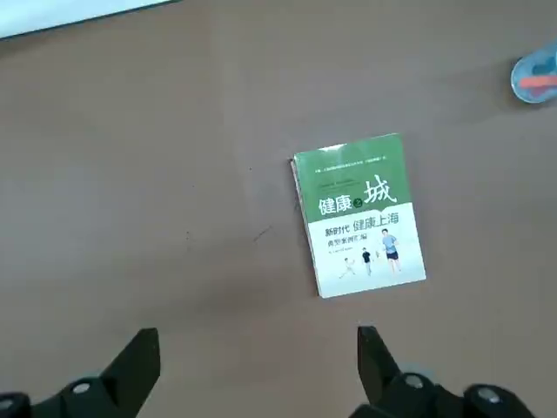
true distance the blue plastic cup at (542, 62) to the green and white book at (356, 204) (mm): 379
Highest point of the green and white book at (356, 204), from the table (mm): 46
